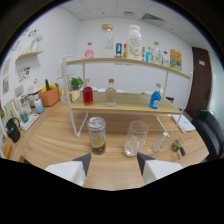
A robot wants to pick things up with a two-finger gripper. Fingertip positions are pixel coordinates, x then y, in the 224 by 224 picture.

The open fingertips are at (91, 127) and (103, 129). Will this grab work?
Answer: No

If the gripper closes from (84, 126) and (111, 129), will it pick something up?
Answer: Yes

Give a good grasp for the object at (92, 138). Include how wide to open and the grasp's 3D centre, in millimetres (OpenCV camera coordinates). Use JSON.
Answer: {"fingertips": [[85, 130], [108, 128]], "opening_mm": 75, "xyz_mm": [-49, 55, 273]}

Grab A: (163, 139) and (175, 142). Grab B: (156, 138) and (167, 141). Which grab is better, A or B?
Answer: B

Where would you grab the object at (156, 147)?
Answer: [[154, 138], [169, 141]]

